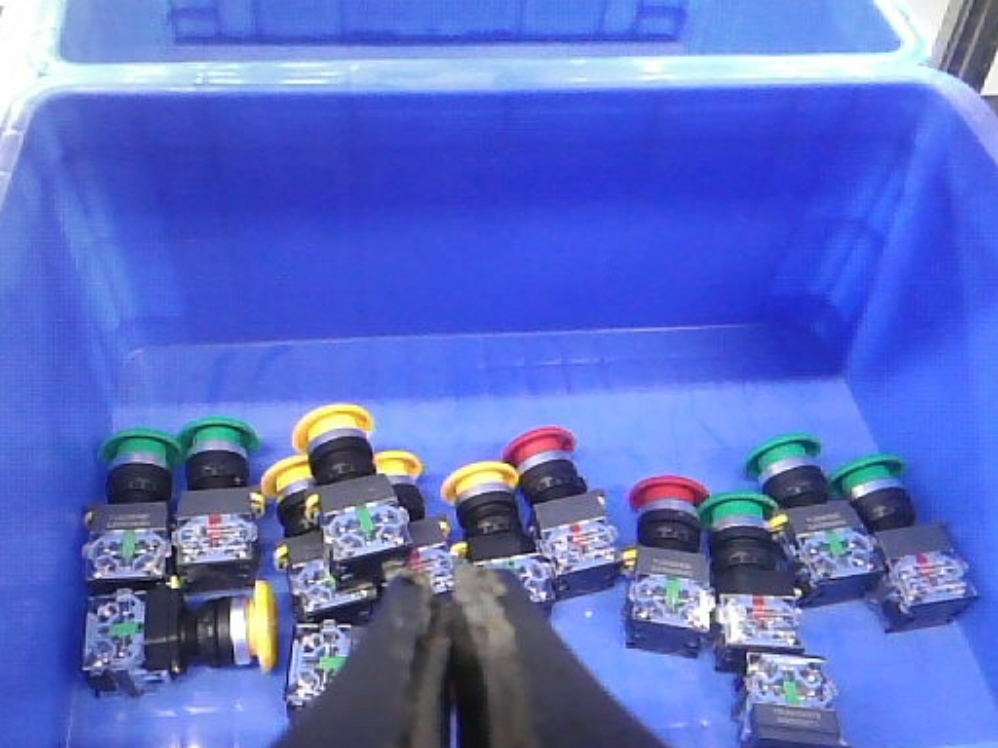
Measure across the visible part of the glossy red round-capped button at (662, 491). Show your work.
Actual span ≈ 3.5 cm
Opposite edges: (629, 494), (705, 488)
Span in pixels = √((705 - 629)² + (494 - 488)²) = 76 px
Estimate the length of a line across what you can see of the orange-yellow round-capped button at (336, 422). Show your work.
Actual span ≈ 3.6 cm
Opposite edges: (292, 434), (370, 413)
Span in pixels = √((370 - 292)² + (434 - 413)²) = 81 px
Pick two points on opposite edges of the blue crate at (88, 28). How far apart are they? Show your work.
Actual span ≈ 41.2 cm
Opposite edges: (43, 30), (913, 30)
Span in pixels = 913 - 43 = 870 px
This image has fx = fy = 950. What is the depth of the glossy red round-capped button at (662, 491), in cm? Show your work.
Depth = focal length × actual span / span in pixels = 950 × 3.5 / 76 = 43.8 cm
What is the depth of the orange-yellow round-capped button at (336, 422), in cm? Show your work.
Depth = focal length × actual span / span in pixels = 950 × 3.6 / 81 = 42.2 cm
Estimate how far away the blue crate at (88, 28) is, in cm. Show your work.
Depth = focal length × actual span / span in pixels = 950 × 41.2 / 870 = 45.0 cm
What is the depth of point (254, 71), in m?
0.422
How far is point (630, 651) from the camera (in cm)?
42.7
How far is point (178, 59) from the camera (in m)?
0.712
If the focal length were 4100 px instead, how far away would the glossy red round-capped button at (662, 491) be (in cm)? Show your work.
Depth = focal length × actual span / span in pixels = 4100 × 3.5 / 76 = 188.8 cm
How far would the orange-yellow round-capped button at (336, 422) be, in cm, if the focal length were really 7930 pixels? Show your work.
Depth = focal length × actual span / span in pixels = 7930 × 3.6 / 81 = 352.4 cm
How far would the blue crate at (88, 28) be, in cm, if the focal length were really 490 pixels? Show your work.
Depth = focal length × actual span / span in pixels = 490 × 41.2 / 870 = 23.2 cm
